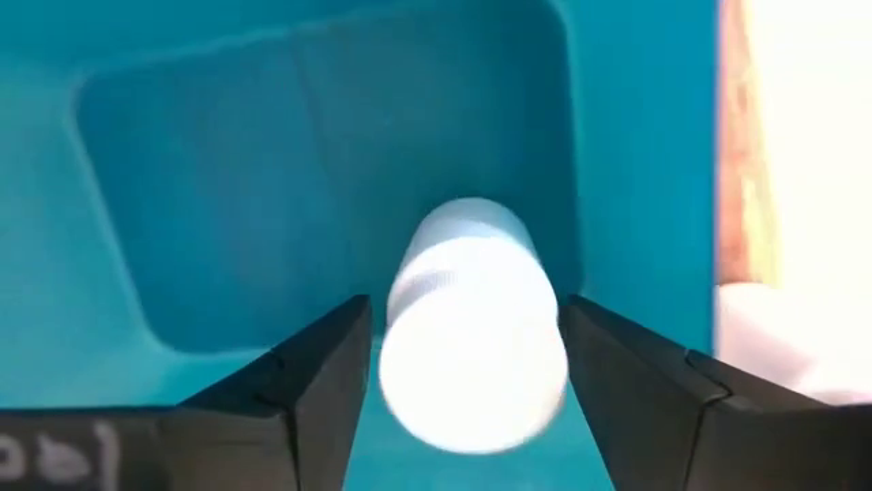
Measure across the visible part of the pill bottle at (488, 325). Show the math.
Real span: about 3.1 cm
Edges: (387, 325), (557, 325)
Span in the image = 557 - 387 = 170 px
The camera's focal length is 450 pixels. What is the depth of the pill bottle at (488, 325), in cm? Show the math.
Distance from the camera = focal length * real span / span in the image = 450 * 3.1 / 170 = 8.2 cm
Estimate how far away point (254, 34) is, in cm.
14.2
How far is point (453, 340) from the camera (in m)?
0.080
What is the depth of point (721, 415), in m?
0.057
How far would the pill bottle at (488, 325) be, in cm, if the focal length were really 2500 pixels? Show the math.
Distance from the camera = focal length * real span / span in the image = 2500 * 3.1 / 170 = 45.6 cm
